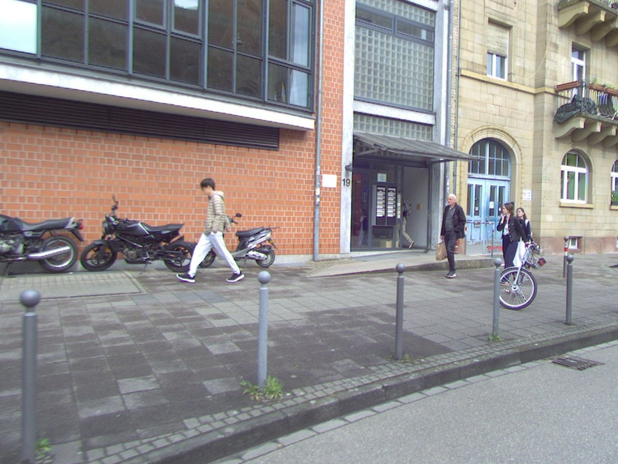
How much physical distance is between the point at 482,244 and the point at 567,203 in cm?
381

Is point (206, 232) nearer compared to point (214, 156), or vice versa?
point (206, 232)

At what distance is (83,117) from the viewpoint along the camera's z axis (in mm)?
9344

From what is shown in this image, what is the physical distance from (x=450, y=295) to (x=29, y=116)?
803cm

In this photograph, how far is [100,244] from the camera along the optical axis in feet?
29.6

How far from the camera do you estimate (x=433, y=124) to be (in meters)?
13.9

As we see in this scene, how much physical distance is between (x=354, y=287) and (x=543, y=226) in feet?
33.0

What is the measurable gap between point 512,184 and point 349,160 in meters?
6.72

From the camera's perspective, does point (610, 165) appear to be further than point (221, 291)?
Yes

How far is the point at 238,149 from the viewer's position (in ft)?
35.4

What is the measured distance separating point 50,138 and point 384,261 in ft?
23.8

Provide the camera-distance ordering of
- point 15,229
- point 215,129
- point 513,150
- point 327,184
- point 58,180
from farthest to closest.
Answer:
point 513,150 → point 327,184 → point 215,129 → point 58,180 → point 15,229

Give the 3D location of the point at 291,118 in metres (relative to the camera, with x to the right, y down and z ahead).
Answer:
(-0.37, -2.45, 10.83)

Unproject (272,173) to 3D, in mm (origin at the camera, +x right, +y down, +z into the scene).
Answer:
(-822, -1304, 11192)

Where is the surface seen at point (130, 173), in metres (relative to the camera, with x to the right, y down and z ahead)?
(-3.49, -1.11, 9.76)

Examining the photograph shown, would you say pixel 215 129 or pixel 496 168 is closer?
pixel 215 129

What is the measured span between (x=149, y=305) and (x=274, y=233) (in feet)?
16.0

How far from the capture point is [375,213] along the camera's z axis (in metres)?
12.9

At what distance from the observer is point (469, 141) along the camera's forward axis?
1424 cm

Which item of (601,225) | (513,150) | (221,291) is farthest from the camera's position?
(601,225)

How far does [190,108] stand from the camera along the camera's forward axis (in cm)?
968

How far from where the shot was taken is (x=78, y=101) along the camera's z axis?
9353mm

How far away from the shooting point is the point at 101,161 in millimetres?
9515
